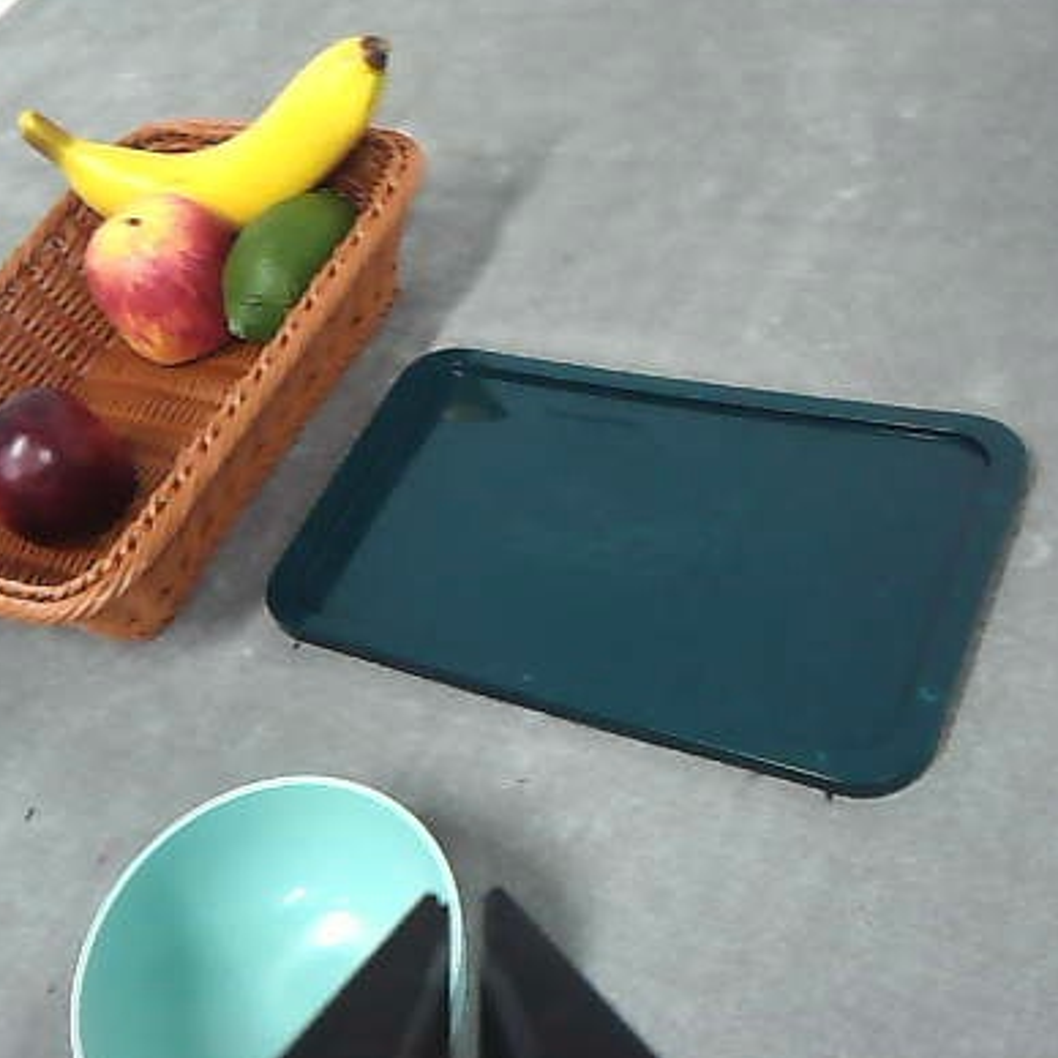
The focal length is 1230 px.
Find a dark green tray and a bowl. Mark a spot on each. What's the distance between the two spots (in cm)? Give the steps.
Dark green tray: at (737, 573), depth ≈ 45.1 cm
Bowl: at (263, 898), depth ≈ 42.2 cm
Offset in the image plane ≈ 20.4 cm
Depth offset = 45.1 − 42.2 = 2.9 cm
Total distance = √(offset in the image plane² + depth offset²) = √(20.4² + 2.9²) = 20.6 cm
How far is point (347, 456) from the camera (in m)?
0.541
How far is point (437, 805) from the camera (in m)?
0.436
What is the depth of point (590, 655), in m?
0.448
